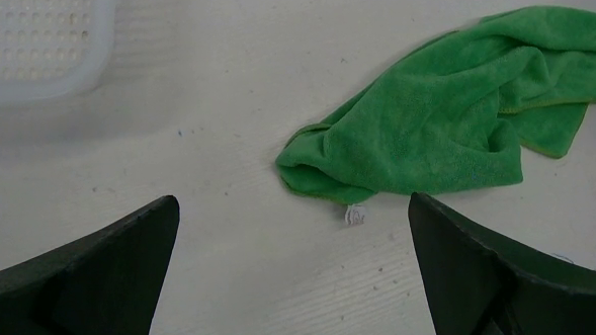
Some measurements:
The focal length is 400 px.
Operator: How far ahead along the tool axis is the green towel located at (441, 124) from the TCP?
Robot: Close to 147 millimeters.
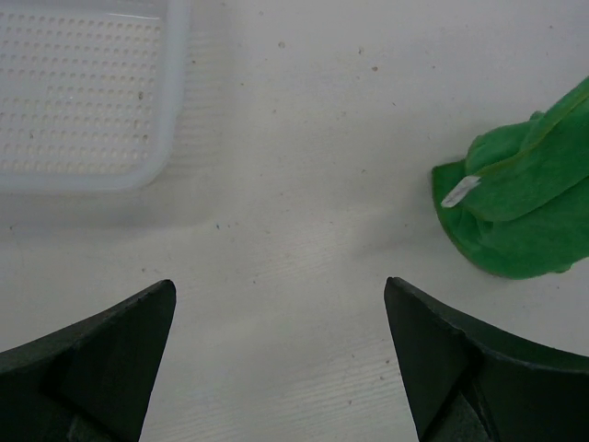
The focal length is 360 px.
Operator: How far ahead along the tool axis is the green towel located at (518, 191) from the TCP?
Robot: Close to 104 millimeters.
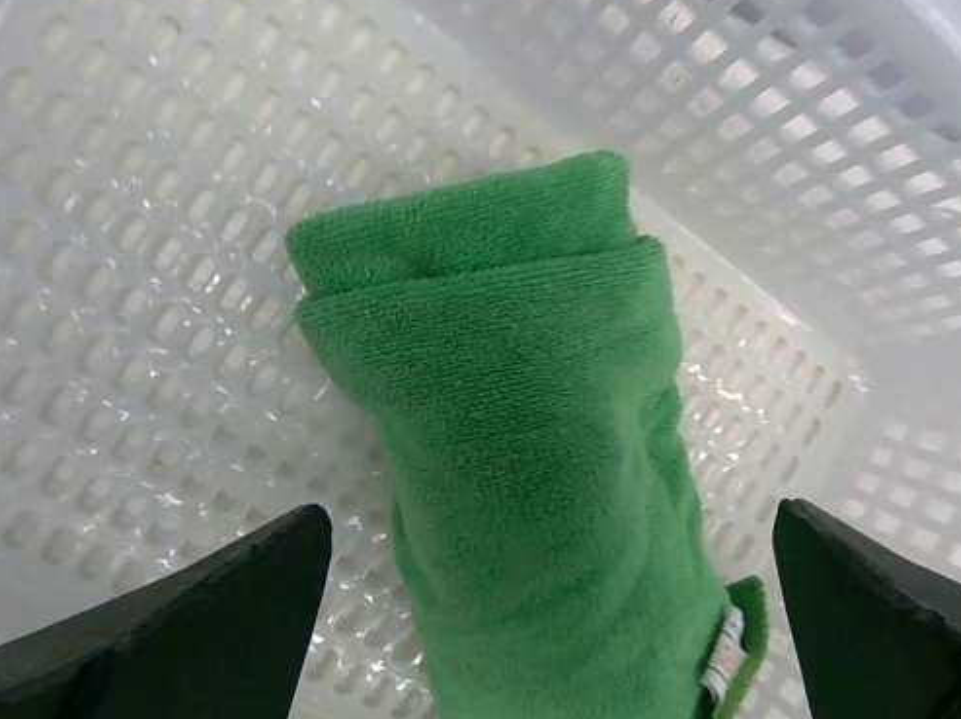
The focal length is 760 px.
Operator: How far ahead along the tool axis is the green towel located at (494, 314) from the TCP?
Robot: Close to 36 millimeters.
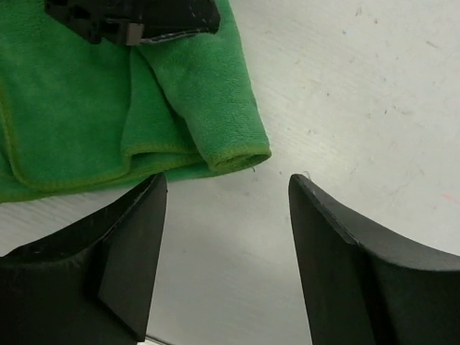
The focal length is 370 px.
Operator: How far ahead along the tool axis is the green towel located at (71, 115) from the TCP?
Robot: Close to 70 millimeters.
